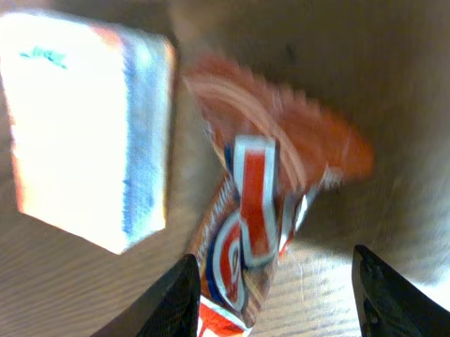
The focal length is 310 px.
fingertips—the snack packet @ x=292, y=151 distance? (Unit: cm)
4.2 cm
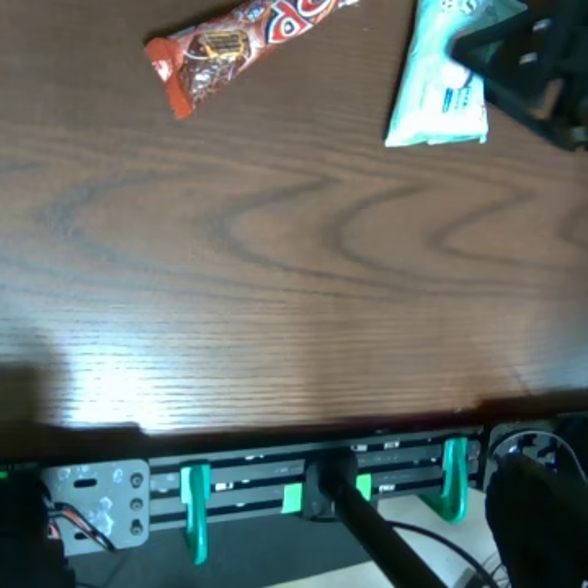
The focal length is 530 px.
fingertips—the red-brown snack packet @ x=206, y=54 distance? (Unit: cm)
31.8 cm
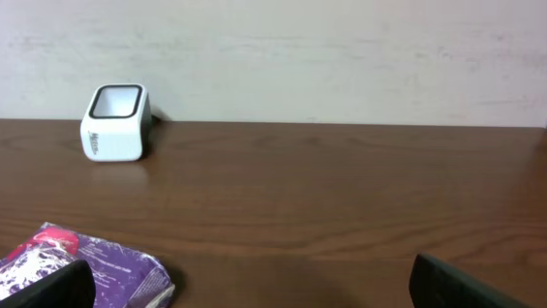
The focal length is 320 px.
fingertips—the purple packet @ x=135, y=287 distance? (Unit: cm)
15.5 cm
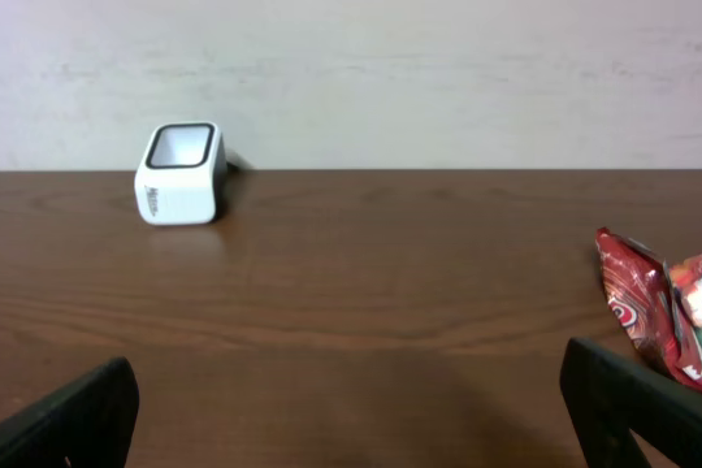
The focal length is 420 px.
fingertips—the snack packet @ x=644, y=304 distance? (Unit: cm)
33.8 cm
